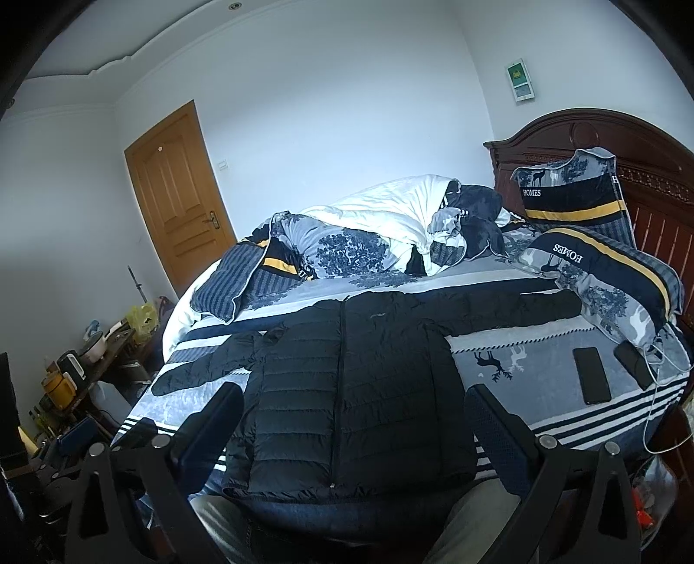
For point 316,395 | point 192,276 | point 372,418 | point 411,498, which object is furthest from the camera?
point 192,276

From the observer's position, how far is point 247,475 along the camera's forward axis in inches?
16.12

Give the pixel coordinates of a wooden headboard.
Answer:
(651, 173)

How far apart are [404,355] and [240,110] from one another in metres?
2.285

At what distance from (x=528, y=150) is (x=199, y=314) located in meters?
2.222

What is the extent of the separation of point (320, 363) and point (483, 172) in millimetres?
2153

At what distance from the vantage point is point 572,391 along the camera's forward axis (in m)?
0.399

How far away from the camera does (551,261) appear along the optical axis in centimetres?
76.1

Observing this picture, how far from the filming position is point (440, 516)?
1.060 ft

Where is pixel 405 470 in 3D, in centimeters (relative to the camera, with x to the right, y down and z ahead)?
(8.8, 26.9, 37.0)

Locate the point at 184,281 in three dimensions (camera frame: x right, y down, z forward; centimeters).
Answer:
(-177.5, -25.4, 242.5)

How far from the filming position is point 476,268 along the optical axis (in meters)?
0.947

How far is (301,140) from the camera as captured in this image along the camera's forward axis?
5.941 feet

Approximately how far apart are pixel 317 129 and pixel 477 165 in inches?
53.29

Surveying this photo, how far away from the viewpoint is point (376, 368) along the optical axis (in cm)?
59.1

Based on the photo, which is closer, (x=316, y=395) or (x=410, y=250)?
(x=316, y=395)

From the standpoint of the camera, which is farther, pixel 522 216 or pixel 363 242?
pixel 522 216

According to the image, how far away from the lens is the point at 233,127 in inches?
67.47
